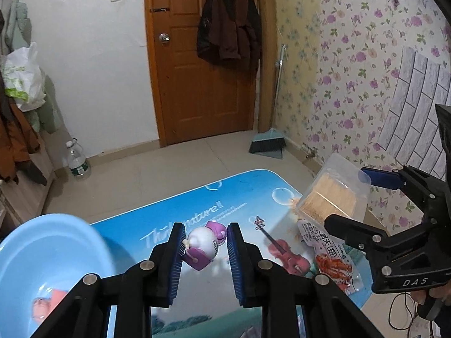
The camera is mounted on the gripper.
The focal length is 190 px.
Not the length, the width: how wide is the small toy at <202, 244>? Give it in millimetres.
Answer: 20 mm
